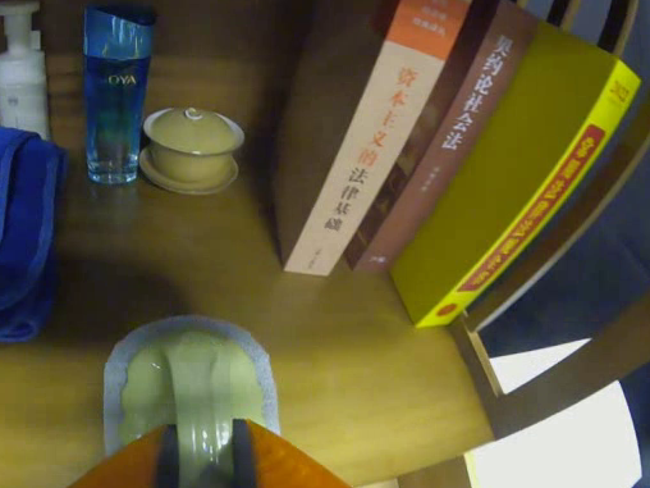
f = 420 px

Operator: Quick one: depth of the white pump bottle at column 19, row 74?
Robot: 22.7 centimeters.
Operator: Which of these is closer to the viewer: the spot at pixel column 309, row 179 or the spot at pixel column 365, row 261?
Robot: The spot at pixel column 309, row 179.
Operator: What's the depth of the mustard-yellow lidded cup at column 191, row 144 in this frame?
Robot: 29.4 centimeters.
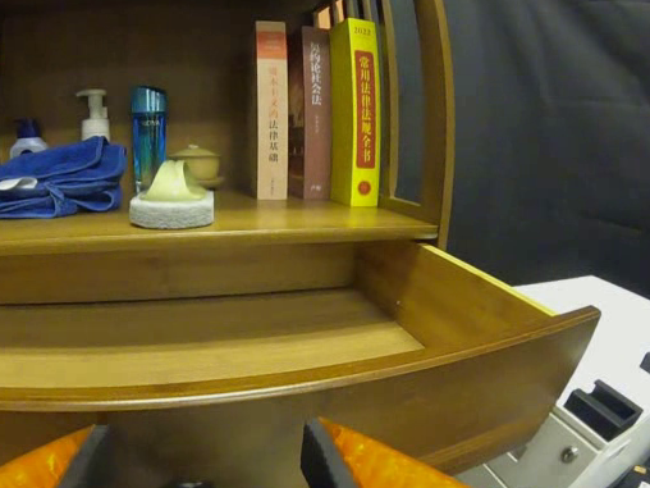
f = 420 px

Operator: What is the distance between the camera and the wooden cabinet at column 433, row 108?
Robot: 39.1 centimeters.
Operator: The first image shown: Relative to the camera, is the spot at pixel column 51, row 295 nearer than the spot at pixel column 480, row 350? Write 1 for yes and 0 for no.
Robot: 1
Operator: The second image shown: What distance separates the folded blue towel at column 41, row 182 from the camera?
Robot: 35.1 centimeters.
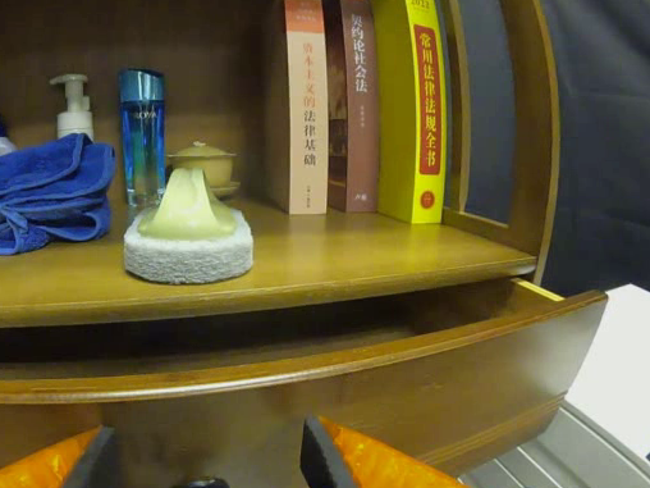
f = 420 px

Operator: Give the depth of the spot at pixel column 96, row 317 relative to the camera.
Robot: 17.0 centimeters.
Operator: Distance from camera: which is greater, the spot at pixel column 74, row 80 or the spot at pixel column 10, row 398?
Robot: The spot at pixel column 74, row 80.
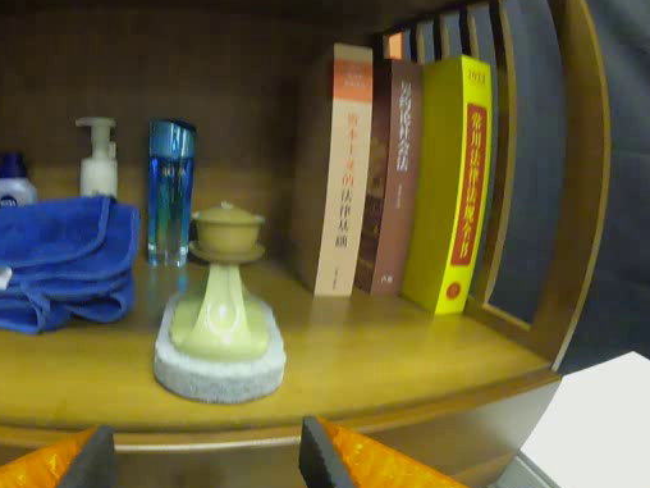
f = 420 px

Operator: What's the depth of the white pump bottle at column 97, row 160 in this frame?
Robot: 39.7 centimeters.
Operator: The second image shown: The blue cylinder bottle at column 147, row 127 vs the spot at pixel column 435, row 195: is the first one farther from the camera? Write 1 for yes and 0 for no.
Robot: 1
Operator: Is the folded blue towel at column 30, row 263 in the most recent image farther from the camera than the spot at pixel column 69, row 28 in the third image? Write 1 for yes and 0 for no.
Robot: 0
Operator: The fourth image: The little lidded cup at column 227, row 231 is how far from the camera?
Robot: 42.5 centimeters.
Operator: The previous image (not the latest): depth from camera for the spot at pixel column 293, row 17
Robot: 35.2 centimeters.
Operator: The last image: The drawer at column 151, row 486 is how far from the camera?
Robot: 14.8 centimeters.
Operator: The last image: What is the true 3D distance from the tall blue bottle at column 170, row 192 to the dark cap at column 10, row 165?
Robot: 18.8 centimeters.
